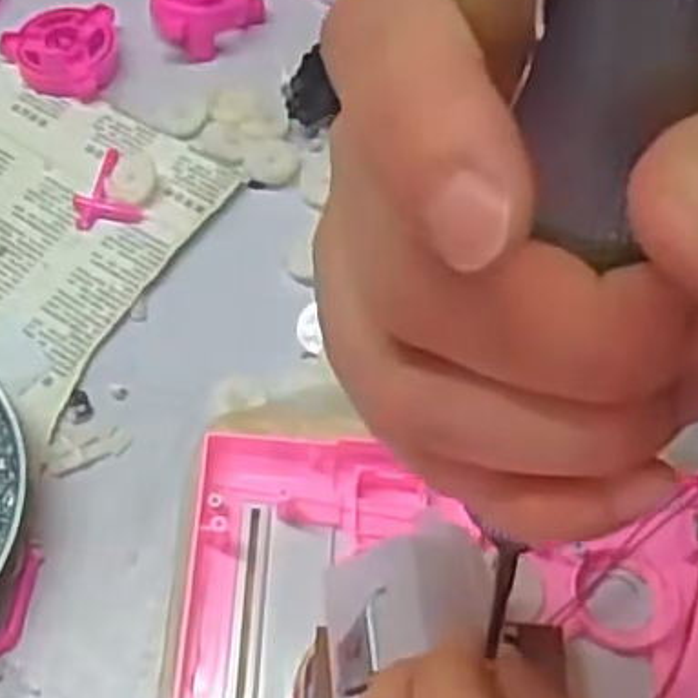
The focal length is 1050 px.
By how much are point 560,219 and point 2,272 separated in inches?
12.53

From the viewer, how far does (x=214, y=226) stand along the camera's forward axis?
43.5 cm

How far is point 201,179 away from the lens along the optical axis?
444 millimetres

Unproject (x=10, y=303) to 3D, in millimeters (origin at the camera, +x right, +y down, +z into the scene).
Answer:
(-138, -19, 411)

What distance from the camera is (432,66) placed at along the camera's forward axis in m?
0.126

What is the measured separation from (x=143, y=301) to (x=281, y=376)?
65mm

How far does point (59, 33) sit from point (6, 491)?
227 millimetres

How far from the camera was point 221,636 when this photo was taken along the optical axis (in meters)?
0.327

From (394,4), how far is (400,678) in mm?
160

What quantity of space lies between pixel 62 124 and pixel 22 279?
85 mm

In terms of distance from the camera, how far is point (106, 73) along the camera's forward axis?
1.534 feet

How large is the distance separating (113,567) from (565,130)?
269 mm

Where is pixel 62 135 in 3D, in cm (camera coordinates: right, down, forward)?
(-13.0, -9.7, 45.5)

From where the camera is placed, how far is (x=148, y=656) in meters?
0.351

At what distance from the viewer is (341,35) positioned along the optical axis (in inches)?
5.45

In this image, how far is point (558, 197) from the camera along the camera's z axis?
14.8 cm

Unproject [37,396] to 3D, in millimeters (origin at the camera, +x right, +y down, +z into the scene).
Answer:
(-119, 18, 390)

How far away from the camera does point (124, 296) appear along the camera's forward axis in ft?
1.362
